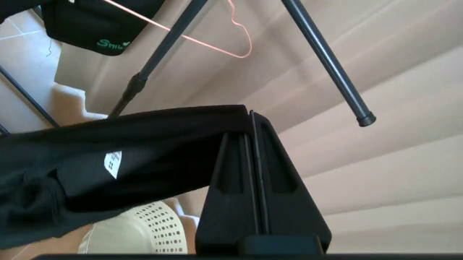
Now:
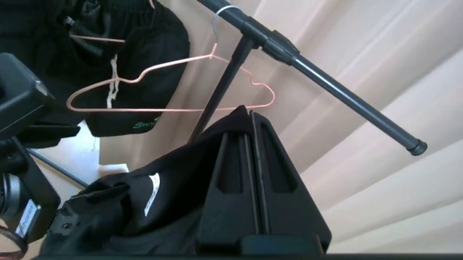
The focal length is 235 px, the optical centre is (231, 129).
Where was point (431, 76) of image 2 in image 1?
[402, 75]
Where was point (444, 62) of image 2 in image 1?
[418, 64]
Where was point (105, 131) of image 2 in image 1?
[63, 35]
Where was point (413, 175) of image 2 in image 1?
[355, 170]
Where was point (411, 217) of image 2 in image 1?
[341, 212]
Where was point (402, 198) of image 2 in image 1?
[339, 192]
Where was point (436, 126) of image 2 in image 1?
[390, 127]
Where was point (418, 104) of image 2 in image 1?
[382, 100]
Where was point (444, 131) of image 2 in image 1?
[395, 134]
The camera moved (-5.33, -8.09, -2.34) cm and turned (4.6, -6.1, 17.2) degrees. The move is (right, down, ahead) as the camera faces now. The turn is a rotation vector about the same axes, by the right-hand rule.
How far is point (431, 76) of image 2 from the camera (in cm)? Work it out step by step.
Same point in image 1: (402, 75)
Lens distortion: small
With the camera's turn undone = (402, 75) rotated by (-4.6, 6.1, -17.2) degrees = (415, 36)
Disparity in y = 36 − 76 = -40 px
Pixels from centre = 36 − 129 = -93 px
Depth = (focal length × move down − pixels from centre × move ahead) ÷ disparity = (235 × (-8.09) − (-93) × (-2.34)) ÷ (-40) = (-1901.15 − 217.62) ÷ (-40) = -2118.77 ÷ (-40) = 53.0 cm
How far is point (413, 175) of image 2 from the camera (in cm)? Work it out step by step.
Same point in image 1: (355, 170)
Lens distortion: small
With the camera's turn undone = (355, 170) rotated by (-4.6, 6.1, -17.2) degrees = (401, 147)
Disparity in y = 147 − 175 = -28 px
Pixels from centre = 147 − 129 = 18 px
Depth = (focal length × move down − pixels from centre × move ahead) ÷ disparity = (235 × (-8.09) − 18 × (-2.34)) ÷ (-28) = (-1901.15 − (-42.12)) ÷ (-28) = -1859.03 ÷ (-28) = 66.4 cm
